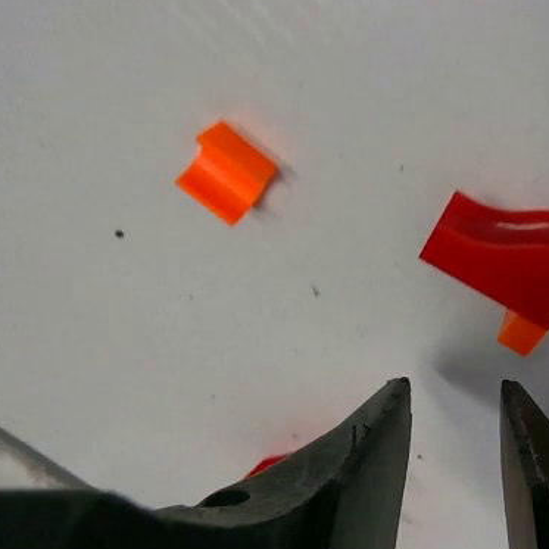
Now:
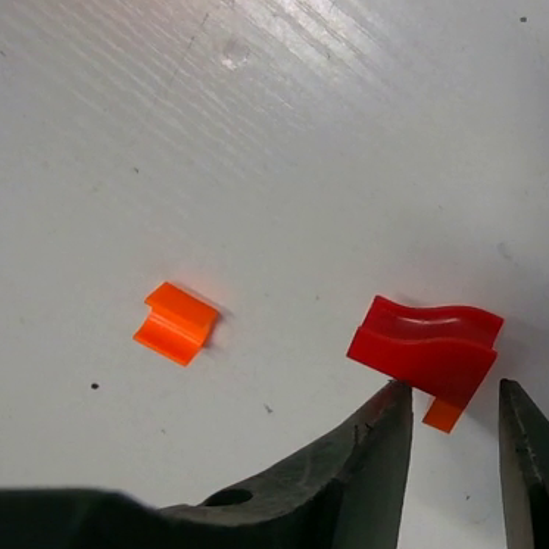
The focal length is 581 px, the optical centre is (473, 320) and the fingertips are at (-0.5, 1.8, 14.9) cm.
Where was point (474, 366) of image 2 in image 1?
out of view
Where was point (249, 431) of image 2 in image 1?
[289, 313]
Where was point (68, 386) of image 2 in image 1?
[88, 229]
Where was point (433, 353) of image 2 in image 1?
[519, 262]
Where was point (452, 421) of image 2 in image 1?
[532, 342]
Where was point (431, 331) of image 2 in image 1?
[519, 237]
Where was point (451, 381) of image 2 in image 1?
[537, 296]
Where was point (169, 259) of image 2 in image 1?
[231, 91]
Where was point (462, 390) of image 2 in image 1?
out of view
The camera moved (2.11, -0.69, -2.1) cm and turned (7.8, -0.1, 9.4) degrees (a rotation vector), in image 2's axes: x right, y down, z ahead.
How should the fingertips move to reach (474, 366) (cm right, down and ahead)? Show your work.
Match in image 1: out of view, so can't triangulate
Estimated depth ≈ 14.0 cm
Right of the camera = (x - centre x) * depth / focal length = (474 - 473) * 14.0 / 581 = 0.0 cm
Down from the camera = (y - centre y) * depth / focal length = (366 - 320) * 14.0 / 581 = 1.1 cm
Offset = (right, down, depth) - fingertips = (0.0, 1.1, 14.0) - (-0.5, 1.8, 14.9) = (0.5, -0.7, -0.9) cm
Between the fingers? maybe
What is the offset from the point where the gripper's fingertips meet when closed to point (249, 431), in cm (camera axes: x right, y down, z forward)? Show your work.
Match in image 1: (289, 313)
Lens distortion: small
Corrected for the turn = (289, 313) rotated by (-7.8, 0.1, -9.4) degrees = (296, 423)
Disparity in x = 296 - 249 = 47 px
Pixels from centre = 296 - 473 = -177 px
Depth = (focal length * move right - pixels from centre * move ahead) / disparity = (581 * 2.11 - (-177) * (-2.1)) / 47 = (1225.91 - 371.7) / 47 = 854.21 / 47 = 18.2 cm
Right of the camera = (x - centre x) * depth / focal length = (249 - 473) * 18.2 / 581 = -7.0 cm
Down from the camera = (y - centre y) * depth / focal length = (431 - 320) * 18.2 / 581 = 3.5 cm
Offset = (right, down, depth) - fingertips = (-7.0, 3.5, 18.2) - (-0.5, 1.8, 14.9) = (-6.5, 1.7, 3.3) cm
Between the fingers? no
